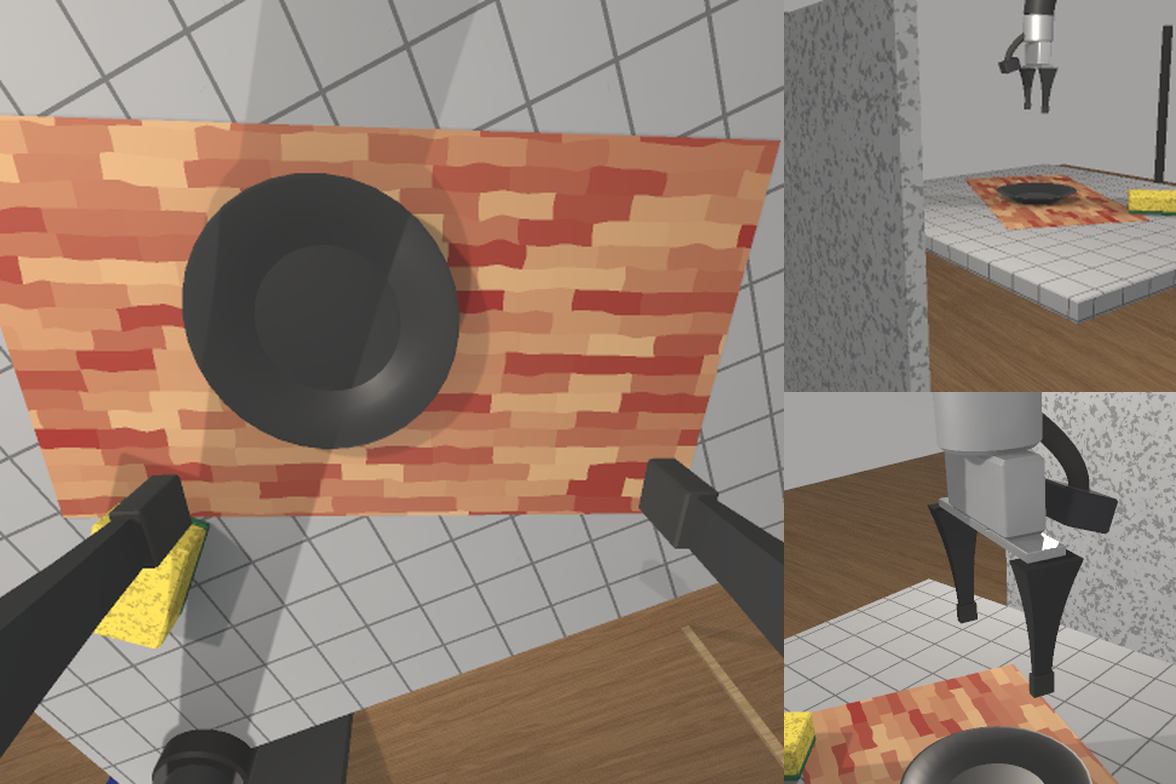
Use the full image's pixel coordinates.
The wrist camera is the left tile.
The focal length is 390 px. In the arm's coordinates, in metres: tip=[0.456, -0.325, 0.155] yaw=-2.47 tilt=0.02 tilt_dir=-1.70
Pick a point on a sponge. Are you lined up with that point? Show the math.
Sponge: at (156, 592)
Going straight down, the gripper lands at: (408, 343)
Error right in the picture ≈ -0.186 m
Error up in the picture ≈ -0.169 m
Picture right, in the arm's axes = (cos(yaw), sin(yaw)) = (cos(-2.47), sin(-2.47)) = (-0.783, -0.622)
Picture up, in the arm's axes = (-sin(yaw), cos(yaw)) = (0.622, -0.783)
Move = error right · picture right + error up · picture up = -0.186 · (-0.783, -0.622) + (-0.169) · (0.622, -0.783) = (0.041, 0.248) m
New position = tip + move = (0.456, -0.325) + (0.041, 0.248) = (0.497, -0.077) m
Distance to move = √(0.041² + 0.248²) = 0.251 m
Lined up (within 0.02 m)? 0.251 ≥ 0.02, so no
